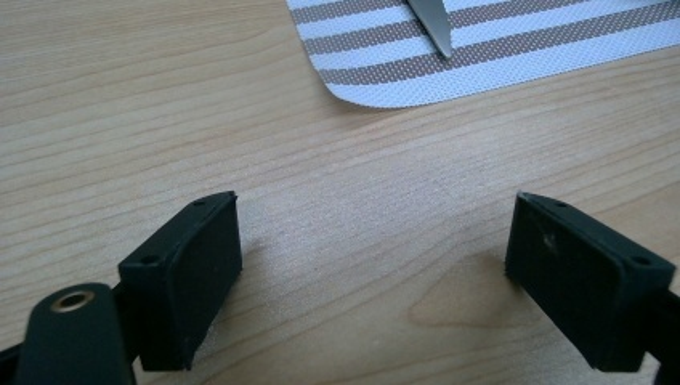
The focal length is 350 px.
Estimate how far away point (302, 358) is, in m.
0.092
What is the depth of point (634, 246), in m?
0.066
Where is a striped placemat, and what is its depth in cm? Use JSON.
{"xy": [525, 40], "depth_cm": 15.0}
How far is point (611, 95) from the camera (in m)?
0.136
